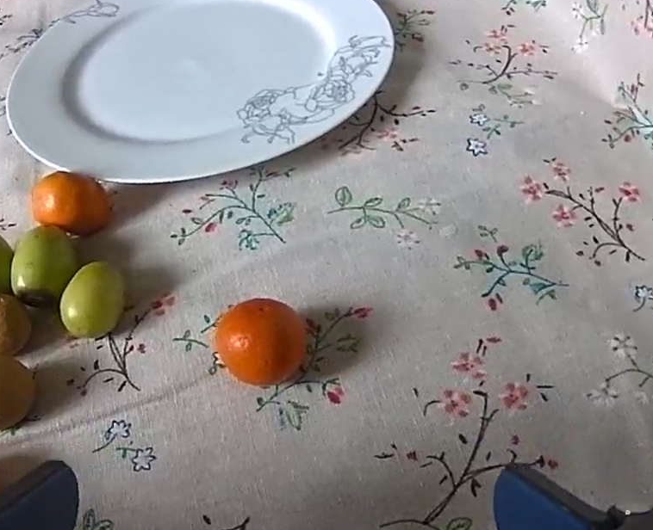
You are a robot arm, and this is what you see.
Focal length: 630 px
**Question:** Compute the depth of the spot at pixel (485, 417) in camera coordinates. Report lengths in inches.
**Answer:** 8.0 inches

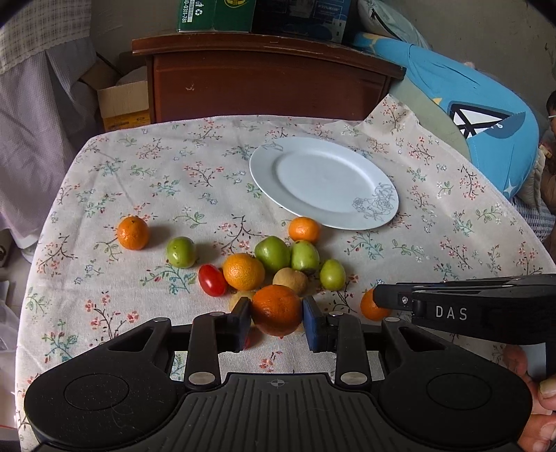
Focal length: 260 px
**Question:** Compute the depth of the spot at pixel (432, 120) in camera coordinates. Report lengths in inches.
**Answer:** 14.3 inches

